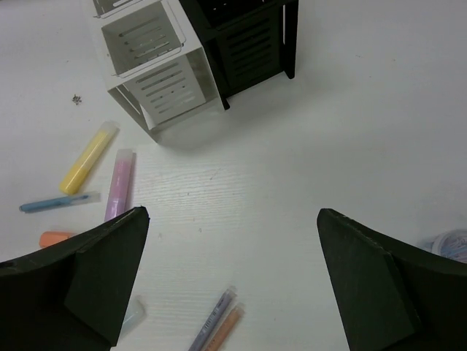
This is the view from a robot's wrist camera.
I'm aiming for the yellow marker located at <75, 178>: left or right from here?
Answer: left
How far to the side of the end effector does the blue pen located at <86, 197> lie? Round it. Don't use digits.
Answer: left twenty centimetres
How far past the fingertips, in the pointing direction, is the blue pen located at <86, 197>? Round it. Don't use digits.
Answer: fifteen centimetres
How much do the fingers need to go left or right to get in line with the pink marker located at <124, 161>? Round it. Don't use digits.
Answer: left fifteen centimetres
